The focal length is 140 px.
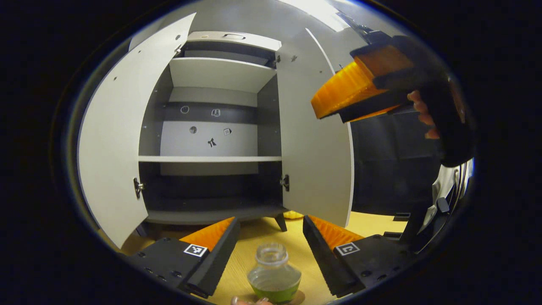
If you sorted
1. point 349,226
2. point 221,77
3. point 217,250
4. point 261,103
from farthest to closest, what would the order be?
point 261,103
point 221,77
point 349,226
point 217,250

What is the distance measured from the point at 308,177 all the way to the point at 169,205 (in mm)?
530

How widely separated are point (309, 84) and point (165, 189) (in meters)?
0.764

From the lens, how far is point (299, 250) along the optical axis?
0.342 meters

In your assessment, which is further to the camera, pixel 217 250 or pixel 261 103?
pixel 261 103

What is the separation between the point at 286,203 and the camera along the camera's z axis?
442 mm

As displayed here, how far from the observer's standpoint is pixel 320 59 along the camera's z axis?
0.278m

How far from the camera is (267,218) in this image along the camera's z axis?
62.2 cm

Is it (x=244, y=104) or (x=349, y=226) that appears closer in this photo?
(x=349, y=226)

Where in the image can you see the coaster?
(296, 298)

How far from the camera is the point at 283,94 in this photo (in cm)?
45.6

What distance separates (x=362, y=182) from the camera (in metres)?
0.859

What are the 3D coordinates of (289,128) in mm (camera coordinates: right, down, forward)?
(63, -96, 430)

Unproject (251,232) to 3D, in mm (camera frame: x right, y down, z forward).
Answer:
(-81, 377, 484)

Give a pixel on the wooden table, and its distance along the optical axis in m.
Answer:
[372, 222], 0.396 m

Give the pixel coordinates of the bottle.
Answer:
(274,277)

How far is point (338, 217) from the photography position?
0.261 meters

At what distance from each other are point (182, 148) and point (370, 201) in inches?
52.07

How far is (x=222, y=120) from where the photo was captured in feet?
2.080

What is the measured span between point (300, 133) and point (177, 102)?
2.063ft
